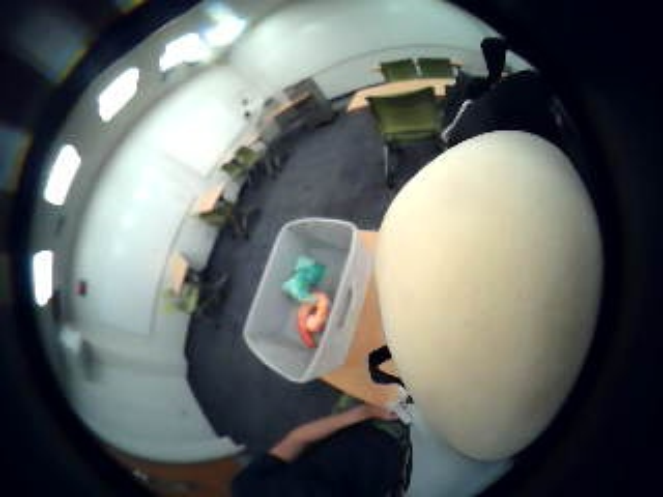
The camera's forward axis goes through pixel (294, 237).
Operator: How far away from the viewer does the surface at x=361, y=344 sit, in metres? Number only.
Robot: 0.329
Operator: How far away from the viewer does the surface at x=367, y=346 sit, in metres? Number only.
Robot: 0.319
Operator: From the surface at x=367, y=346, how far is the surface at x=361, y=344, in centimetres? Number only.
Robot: 1.6
